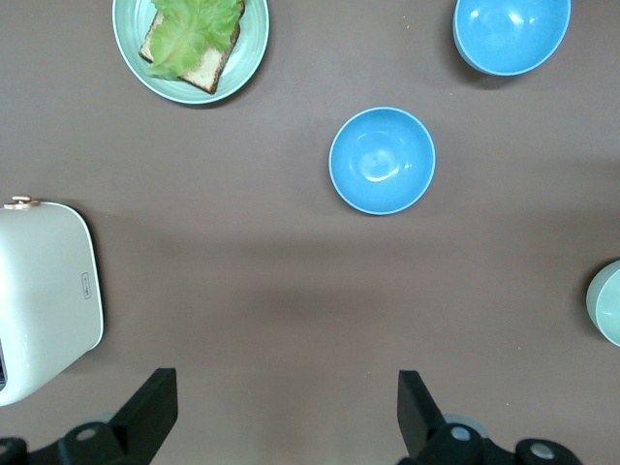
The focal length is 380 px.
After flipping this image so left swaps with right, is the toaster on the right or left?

right

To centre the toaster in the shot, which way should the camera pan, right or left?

left

